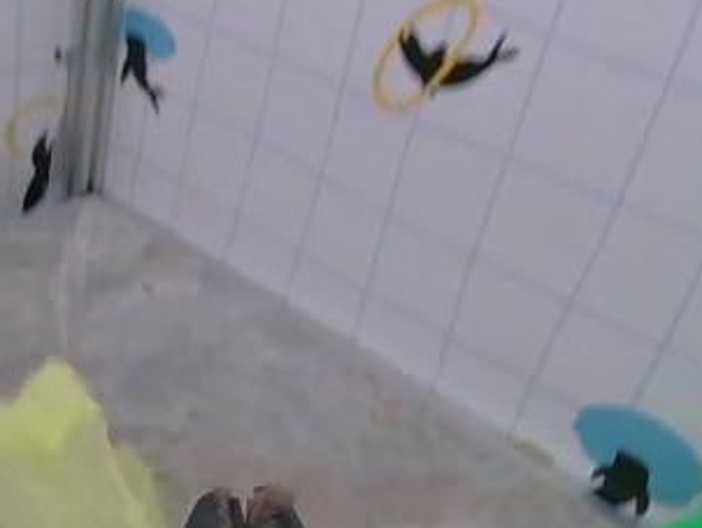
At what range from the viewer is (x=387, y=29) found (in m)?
0.682

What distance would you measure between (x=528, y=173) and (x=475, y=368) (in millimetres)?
162

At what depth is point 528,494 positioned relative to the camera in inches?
25.33

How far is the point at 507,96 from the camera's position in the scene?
2.112 ft

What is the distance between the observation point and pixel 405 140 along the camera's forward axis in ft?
2.299

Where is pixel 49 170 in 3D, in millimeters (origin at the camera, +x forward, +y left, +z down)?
(893, 306, -94)

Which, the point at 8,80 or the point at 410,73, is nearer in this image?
the point at 410,73

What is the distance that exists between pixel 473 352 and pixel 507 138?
0.557ft

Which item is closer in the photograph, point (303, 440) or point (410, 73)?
point (303, 440)

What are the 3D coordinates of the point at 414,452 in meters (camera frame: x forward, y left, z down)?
(0.652, -0.042, 0.130)

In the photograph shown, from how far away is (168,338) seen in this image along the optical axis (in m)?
0.697

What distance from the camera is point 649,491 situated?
2.198 ft

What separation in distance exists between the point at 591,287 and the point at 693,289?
2.58 inches

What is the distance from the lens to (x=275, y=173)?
2.569ft

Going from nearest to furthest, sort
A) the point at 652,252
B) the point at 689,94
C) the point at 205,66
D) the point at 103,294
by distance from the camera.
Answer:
the point at 689,94 < the point at 652,252 < the point at 103,294 < the point at 205,66

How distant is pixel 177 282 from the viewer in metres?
0.768

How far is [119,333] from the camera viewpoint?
68.5cm

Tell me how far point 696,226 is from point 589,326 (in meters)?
0.103

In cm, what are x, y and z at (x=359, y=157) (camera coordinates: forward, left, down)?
(72.9, -0.5, -8.5)

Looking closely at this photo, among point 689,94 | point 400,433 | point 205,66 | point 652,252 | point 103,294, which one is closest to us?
point 689,94

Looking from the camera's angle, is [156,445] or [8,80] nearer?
[156,445]

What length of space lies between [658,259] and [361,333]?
254mm

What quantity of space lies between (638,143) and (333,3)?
25.1cm
